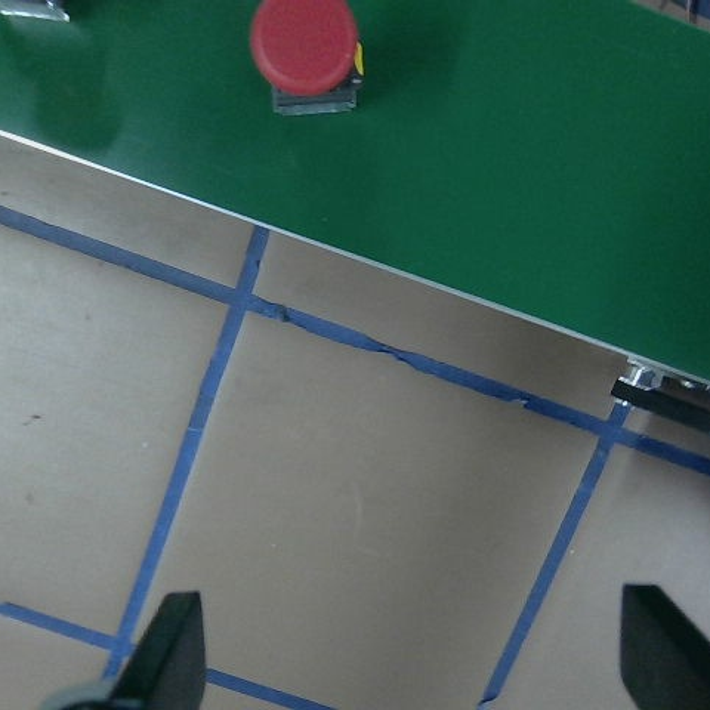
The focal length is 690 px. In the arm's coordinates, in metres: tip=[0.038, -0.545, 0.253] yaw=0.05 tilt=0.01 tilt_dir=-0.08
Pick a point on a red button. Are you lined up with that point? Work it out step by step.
Red button: pixel (302, 37)
Spot straight below the gripper: (374, 402)
Error right in the picture ≈ -0.028 m
Error up in the picture ≈ 0.168 m
Picture right, in the arm's axes = (cos(yaw), sin(yaw)) = (cos(0.05), sin(0.05)) = (0.999, 0.050)
Picture up, in the arm's axes = (-sin(yaw), cos(yaw)) = (-0.050, 0.999)
Move = error right × picture right + error up × picture up = -0.028 × (0.999, 0.050) + 0.168 × (-0.050, 0.999) = (-0.036, 0.166) m
Goal = tip + move = (0.038, -0.545) + (-0.036, 0.166) = (0.002, -0.379) m
Distance to move = √((-0.036)² + 0.166²) = 0.170 m
Lined up (within 0.02 m)? 0.170 ≥ 0.02, so no
